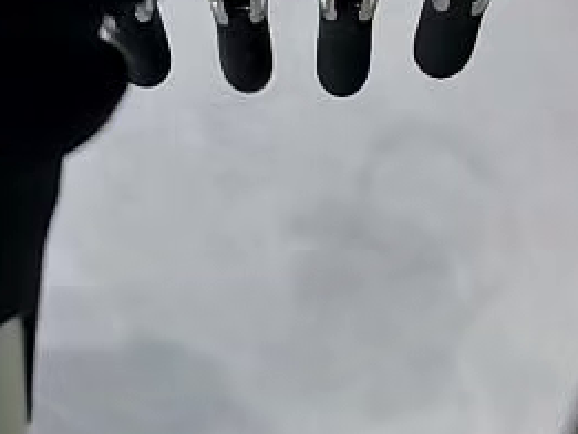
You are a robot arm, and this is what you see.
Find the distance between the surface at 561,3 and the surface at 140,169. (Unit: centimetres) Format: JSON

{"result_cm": 35.7}

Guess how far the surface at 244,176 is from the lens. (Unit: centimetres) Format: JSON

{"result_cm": 37.3}

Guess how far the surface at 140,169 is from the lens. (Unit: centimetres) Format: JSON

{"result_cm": 33.3}

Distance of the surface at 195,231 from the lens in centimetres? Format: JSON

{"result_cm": 35.8}

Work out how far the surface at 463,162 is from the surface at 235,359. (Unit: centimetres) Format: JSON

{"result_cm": 21.5}

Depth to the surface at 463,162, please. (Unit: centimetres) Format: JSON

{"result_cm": 48.7}

